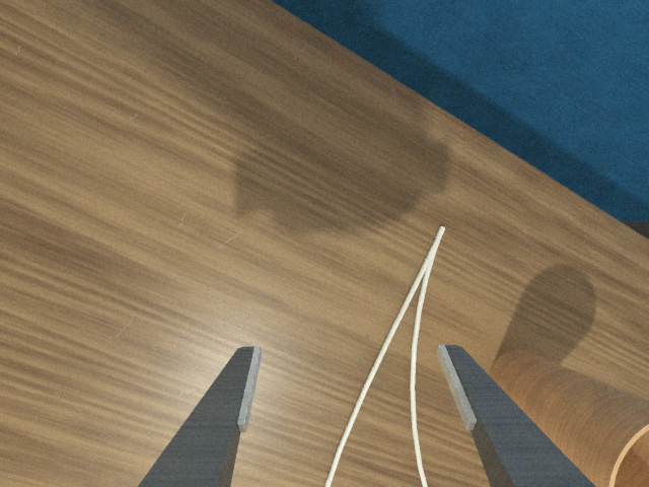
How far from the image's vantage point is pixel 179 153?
194mm

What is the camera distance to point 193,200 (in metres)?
0.198

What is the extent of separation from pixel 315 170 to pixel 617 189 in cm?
81.7

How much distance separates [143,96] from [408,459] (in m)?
0.307

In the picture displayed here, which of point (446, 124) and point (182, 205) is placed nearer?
point (182, 205)

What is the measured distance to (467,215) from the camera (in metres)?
0.232

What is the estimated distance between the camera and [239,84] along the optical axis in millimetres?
196

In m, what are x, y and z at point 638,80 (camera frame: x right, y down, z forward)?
(0.427, -0.221, 0.435)

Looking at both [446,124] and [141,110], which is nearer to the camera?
[141,110]

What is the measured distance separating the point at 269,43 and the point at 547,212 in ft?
0.759

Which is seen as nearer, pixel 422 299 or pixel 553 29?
pixel 422 299

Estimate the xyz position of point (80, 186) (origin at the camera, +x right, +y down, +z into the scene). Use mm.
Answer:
(-142, -33, 186)

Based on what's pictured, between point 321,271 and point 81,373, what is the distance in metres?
0.161

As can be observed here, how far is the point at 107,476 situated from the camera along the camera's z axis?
20.5cm

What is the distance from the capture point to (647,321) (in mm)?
270

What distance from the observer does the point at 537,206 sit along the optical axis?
0.241 metres

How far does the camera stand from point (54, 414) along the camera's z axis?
0.642 ft
